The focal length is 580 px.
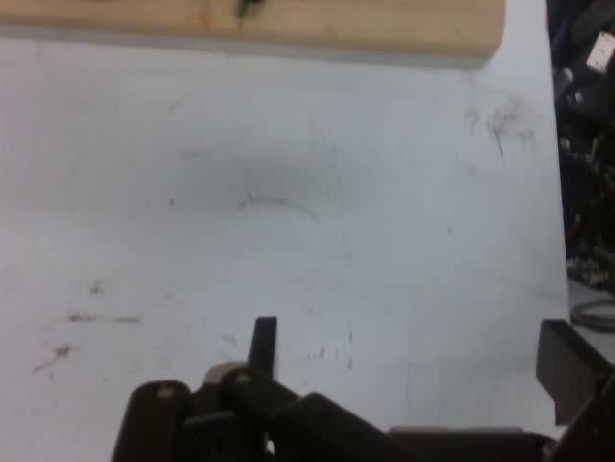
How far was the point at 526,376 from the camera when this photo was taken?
1.196 ft

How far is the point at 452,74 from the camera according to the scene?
38.0 centimetres

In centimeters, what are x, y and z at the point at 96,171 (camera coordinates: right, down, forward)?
(-13.5, -3.8, 37.9)

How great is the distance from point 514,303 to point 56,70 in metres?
0.328

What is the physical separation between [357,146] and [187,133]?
0.361ft

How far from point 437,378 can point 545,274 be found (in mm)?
93

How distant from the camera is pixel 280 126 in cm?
37.9

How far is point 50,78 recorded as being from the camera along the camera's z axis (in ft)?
1.261

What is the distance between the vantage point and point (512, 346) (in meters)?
0.366

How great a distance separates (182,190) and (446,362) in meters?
0.198

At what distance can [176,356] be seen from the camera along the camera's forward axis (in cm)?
36.9

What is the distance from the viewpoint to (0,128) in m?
0.383

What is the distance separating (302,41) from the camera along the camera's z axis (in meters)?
0.381

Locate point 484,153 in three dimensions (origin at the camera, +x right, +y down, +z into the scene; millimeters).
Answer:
(113, -49, 375)

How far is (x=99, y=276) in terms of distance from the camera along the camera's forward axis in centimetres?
37.4

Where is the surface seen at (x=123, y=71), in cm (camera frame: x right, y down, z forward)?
(-11.9, -10.4, 38.4)

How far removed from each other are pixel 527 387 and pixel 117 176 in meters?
0.289

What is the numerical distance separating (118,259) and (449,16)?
0.260 metres
